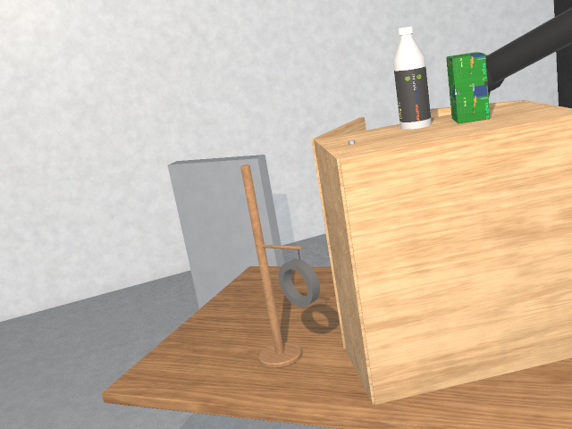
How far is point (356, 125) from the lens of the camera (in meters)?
1.611

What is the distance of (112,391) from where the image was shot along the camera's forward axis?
5.281ft

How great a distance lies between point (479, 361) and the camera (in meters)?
1.370

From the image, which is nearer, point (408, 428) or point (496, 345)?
point (408, 428)

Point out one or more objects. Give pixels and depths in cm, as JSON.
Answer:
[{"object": "bottle", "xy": [411, 82], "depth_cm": 135.4}, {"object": "box", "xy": [468, 87], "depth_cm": 133.4}]

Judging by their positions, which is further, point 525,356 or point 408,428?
point 525,356

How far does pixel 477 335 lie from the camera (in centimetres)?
135.4

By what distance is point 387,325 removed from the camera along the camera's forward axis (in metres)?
1.319

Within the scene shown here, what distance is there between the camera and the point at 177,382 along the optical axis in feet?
5.250

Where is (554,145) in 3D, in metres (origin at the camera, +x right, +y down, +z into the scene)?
(0.530, -0.137, 1.267)

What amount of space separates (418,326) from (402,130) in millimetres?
417

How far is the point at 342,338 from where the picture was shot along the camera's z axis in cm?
159.9

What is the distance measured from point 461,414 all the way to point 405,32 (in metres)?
0.782

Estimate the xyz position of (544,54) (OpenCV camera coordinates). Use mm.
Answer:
(648, -402, 1609)

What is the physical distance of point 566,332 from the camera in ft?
4.534

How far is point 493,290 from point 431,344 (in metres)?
0.171

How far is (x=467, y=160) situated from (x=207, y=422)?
182.7 centimetres
